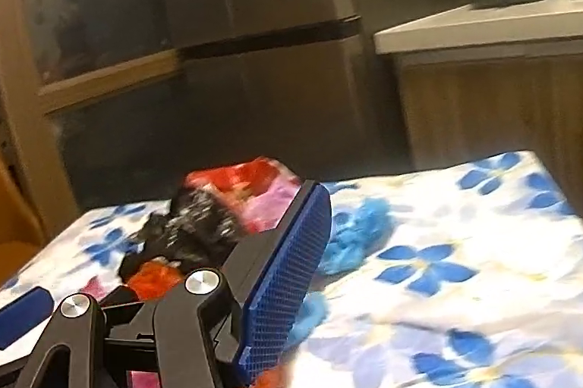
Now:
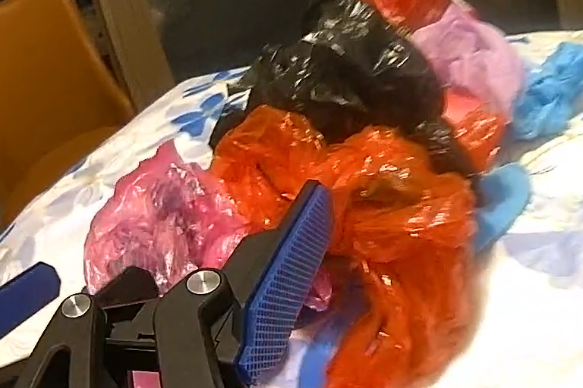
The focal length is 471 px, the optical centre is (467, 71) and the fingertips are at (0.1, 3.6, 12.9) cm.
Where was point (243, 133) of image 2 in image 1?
[140, 277]
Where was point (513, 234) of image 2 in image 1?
[312, 338]
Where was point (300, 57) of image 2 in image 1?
[170, 226]
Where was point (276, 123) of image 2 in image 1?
[159, 272]
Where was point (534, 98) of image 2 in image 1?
[336, 244]
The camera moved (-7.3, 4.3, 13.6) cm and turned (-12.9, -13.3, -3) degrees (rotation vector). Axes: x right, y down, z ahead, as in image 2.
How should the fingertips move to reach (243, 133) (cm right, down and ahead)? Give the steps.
In image 1: (140, 277)
Lens distortion: too large to triangulate
Depth by eye ≈ 17.5 cm
Right of the camera ≈ -9.1 cm
Down from the camera ≈ 2.5 cm
Offset = (right, down, depth) − fingertips = (-9.1, 2.5, 17.5) − (0.1, 3.6, 12.9) = (-9.2, -1.1, 4.6) cm
Between the fingers? no
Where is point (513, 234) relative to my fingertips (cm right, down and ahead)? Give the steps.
In image 1: (312, 338)
Lens distortion: too large to triangulate
Depth by eye ≈ 22.9 cm
Right of the camera ≈ 2.4 cm
Down from the camera ≈ 8.3 cm
Offset = (right, down, depth) − fingertips = (2.4, 8.3, 22.9) − (0.1, 3.6, 12.9) = (2.3, 4.7, 10.0) cm
Between the fingers? no
